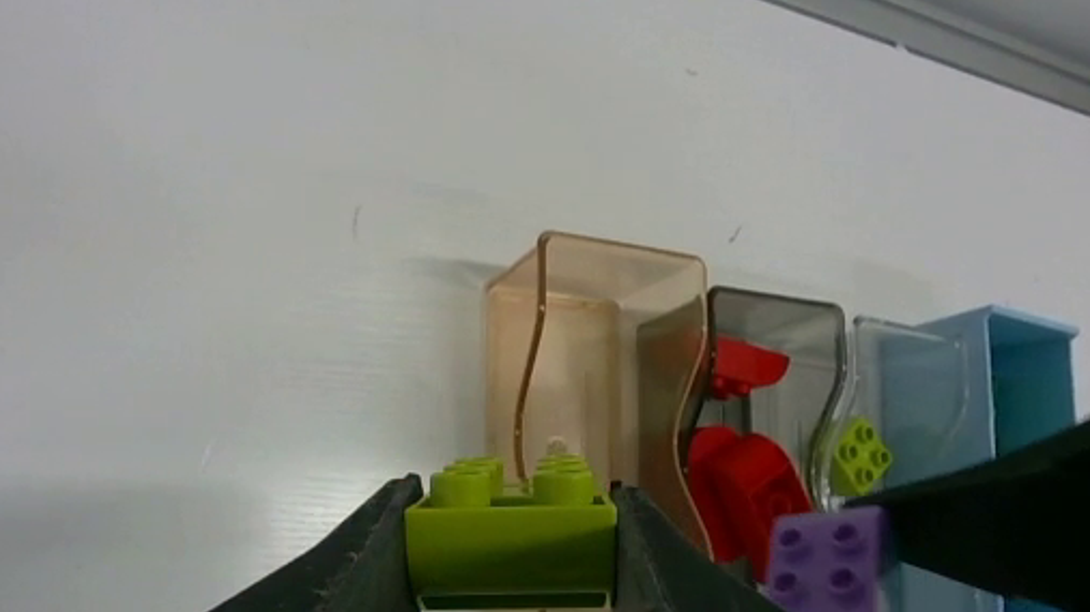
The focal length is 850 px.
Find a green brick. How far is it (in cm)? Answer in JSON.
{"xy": [863, 458], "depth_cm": 45.0}
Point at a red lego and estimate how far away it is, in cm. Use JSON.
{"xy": [744, 366], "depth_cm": 40.6}
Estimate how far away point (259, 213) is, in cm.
34.5
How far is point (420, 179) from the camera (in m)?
0.380
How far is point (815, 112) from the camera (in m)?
0.503
